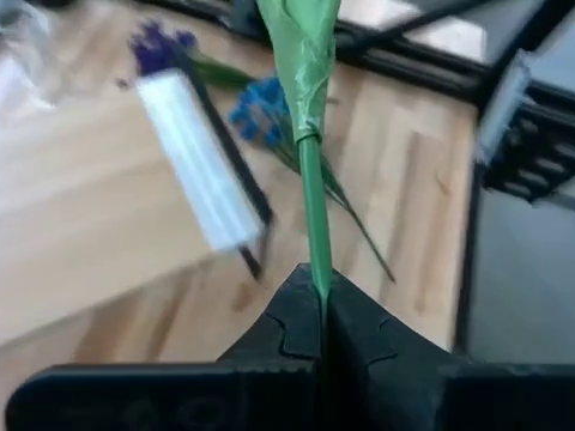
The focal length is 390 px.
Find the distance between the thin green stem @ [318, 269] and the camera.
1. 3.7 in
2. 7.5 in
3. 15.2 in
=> 1
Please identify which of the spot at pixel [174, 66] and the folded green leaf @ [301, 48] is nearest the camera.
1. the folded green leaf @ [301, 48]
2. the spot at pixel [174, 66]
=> 1
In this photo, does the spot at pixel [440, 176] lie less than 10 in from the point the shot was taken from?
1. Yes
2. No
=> 2
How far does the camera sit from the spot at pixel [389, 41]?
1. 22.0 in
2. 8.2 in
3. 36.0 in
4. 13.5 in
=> 1
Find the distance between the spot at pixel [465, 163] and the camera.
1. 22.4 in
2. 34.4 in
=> 1
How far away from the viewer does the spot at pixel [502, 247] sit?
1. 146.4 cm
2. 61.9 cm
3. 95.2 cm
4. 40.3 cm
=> 1
